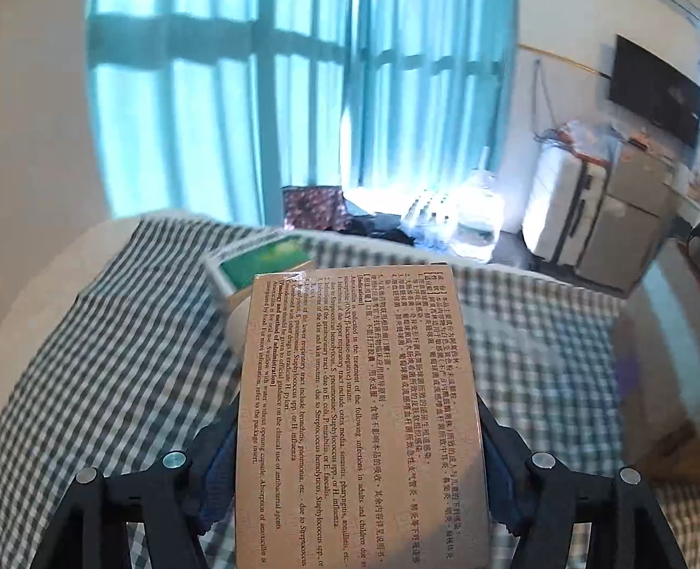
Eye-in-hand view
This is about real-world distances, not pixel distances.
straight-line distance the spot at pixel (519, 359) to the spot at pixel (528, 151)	1744 mm
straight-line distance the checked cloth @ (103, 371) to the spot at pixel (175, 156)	668 mm
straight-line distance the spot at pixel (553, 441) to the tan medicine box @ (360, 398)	232 mm
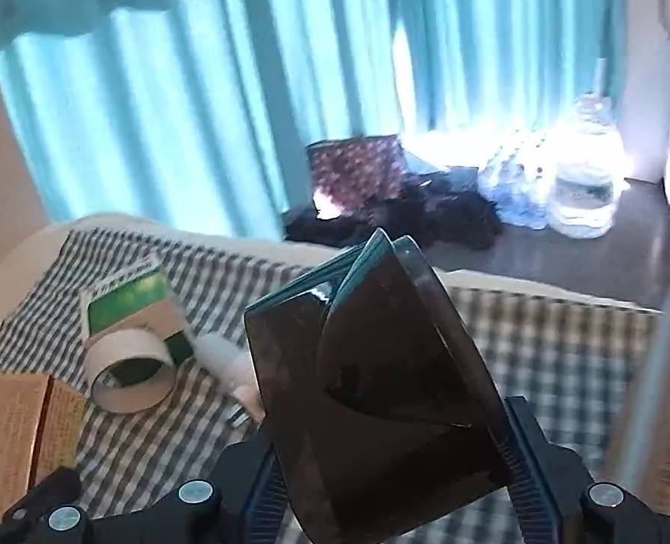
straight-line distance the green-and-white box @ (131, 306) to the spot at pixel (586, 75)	1819 mm
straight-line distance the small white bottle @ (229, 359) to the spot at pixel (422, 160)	1533 mm
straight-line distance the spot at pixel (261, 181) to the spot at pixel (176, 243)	755 mm
